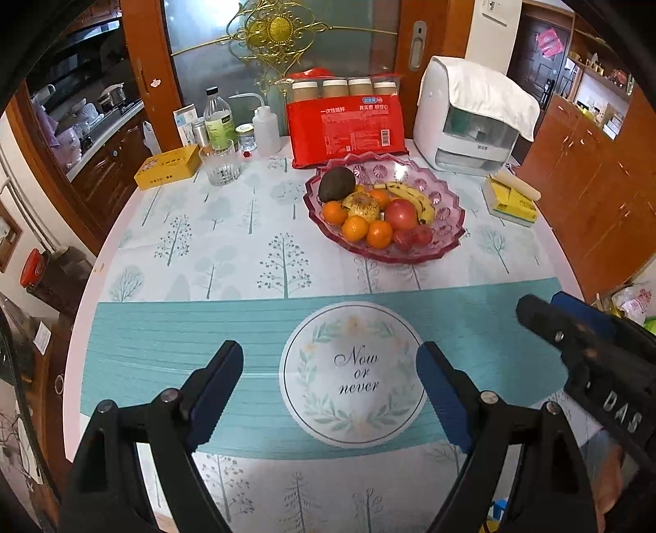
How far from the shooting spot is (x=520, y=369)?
0.30 m

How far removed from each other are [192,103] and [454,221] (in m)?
0.74

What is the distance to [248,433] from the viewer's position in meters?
0.27

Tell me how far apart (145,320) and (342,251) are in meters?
0.36

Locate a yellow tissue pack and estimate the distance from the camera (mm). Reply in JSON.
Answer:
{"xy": [511, 199], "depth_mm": 441}

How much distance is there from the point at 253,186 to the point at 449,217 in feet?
1.33

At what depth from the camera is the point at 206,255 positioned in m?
0.41

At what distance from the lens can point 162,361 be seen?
311mm

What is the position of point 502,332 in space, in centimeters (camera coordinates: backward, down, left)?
(-34.0, 9.1, -29.3)

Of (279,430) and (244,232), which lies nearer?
(279,430)

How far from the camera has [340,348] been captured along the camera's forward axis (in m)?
0.33

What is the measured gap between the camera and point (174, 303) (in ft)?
1.19

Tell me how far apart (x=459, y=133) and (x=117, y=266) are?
0.82 metres

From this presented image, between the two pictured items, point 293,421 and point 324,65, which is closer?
point 293,421

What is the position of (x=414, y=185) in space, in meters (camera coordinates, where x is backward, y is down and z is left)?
(-0.462, -0.186, -0.177)

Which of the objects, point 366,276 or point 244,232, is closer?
point 366,276

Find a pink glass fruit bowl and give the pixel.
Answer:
(445,242)

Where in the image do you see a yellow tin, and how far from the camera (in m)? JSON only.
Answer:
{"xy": [168, 166], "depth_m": 0.506}

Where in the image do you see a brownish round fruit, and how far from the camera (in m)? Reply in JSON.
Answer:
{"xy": [362, 206], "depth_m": 0.390}

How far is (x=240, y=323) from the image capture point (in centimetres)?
35.0

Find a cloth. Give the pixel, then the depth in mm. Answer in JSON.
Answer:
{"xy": [486, 91], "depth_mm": 346}

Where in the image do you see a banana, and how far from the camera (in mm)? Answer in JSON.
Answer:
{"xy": [414, 199], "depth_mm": 422}

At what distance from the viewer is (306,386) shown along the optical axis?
12.06 inches
